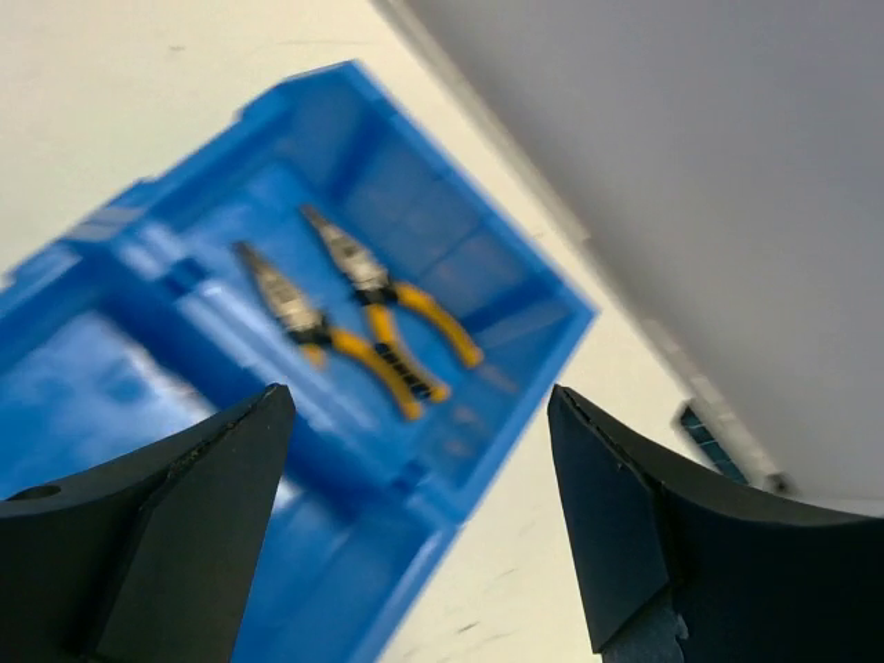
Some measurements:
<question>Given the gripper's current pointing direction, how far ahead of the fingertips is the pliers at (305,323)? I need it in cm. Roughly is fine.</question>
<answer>15 centimeters</answer>
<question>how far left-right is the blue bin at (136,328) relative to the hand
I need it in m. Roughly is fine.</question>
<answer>0.17 meters left</answer>
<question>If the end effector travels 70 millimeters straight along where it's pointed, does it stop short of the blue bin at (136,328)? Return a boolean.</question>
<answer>true</answer>
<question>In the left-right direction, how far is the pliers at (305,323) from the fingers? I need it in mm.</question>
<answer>83 millimeters left</answer>
